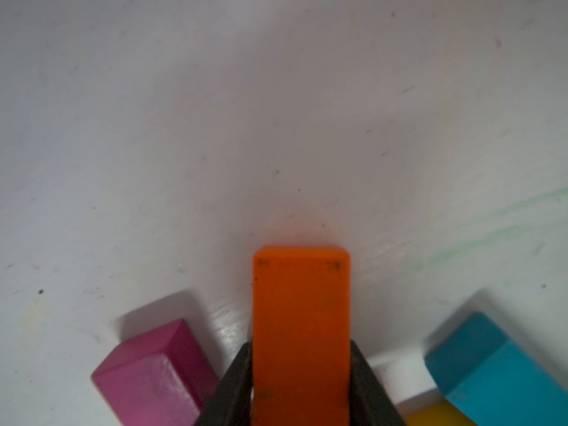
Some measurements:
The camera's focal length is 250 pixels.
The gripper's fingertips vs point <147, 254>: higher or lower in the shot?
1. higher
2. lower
2

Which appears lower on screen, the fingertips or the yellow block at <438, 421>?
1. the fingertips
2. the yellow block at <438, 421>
2

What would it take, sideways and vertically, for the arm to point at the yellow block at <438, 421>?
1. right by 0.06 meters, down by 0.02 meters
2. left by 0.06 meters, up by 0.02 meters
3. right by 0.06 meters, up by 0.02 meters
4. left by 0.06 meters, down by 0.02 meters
1

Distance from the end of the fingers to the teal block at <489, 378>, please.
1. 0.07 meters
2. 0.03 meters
1

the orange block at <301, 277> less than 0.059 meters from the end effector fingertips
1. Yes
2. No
1

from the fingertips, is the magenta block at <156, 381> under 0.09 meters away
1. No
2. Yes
2

